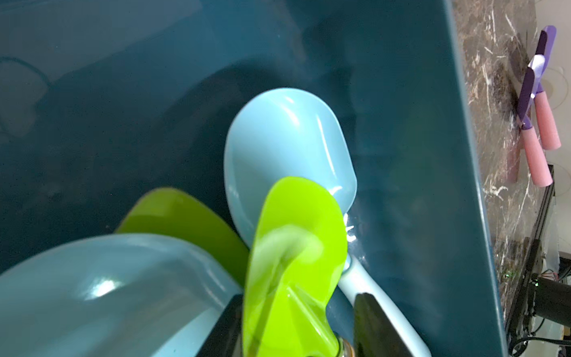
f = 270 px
<question>What's the camera depth reading for point (29, 128) (millimeters)? Answer in a sentence.</question>
<answer>Its depth is about 81 mm.</answer>
<question>Would you say point (463, 249) or point (53, 164) is farther from the camera? Answer in a sentence.</question>
<answer>The more distant is point (463, 249).</answer>
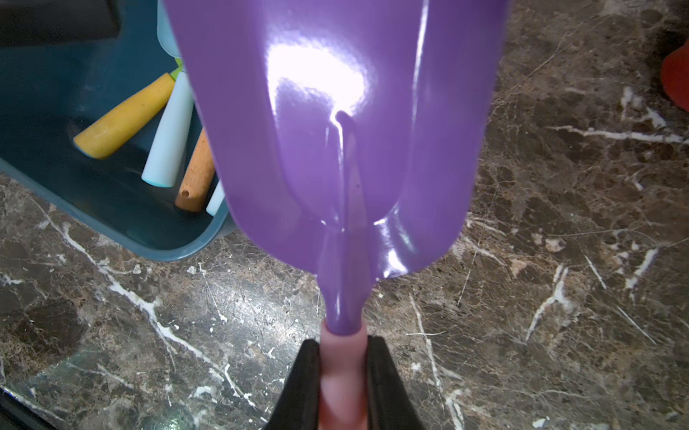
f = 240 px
<question>What's the camera depth reading for point (238, 346) (millimeters)? Answer in a sentence.</question>
<answer>Its depth is about 243 mm.</answer>
